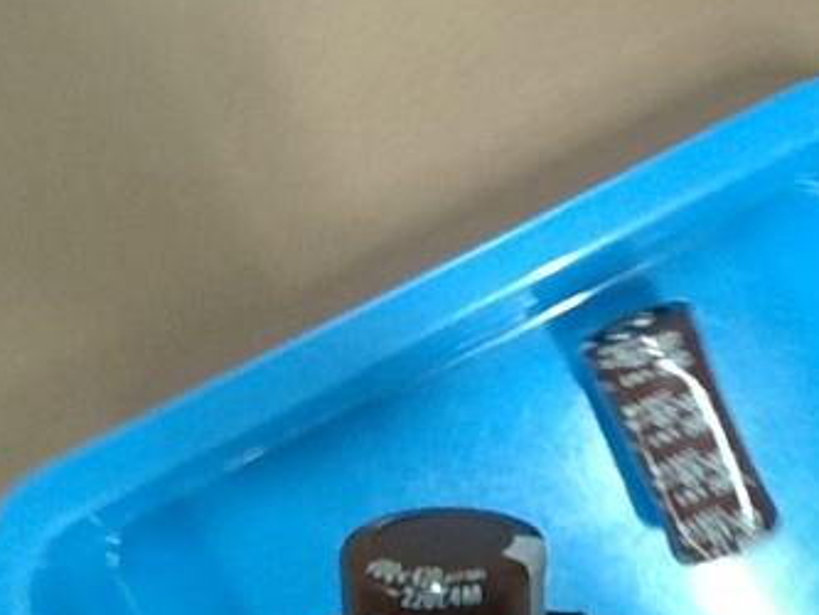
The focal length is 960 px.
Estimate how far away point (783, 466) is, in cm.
26.2
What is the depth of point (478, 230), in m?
0.247
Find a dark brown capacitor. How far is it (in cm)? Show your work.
Pixel: (650, 360)
Edges: (627, 317), (732, 551)
Apparent span = √((732 - 627)² + (551 - 317)²) = 256 px
True span ≈ 6.2 cm
Depth = focal length × true span / apparent span = 960 × 6.2 / 256 = 23.2 cm
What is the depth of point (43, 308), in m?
0.236
